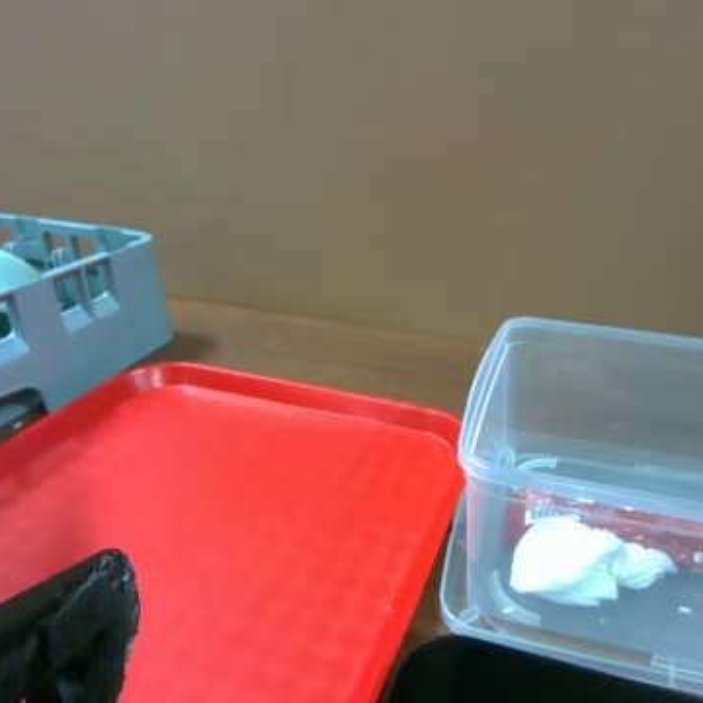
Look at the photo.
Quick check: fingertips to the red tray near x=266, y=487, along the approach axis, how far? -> approx. 26.0 cm
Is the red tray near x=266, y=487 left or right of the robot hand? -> left
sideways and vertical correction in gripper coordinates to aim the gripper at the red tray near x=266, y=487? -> left: 11.4 cm / down: 17.8 cm
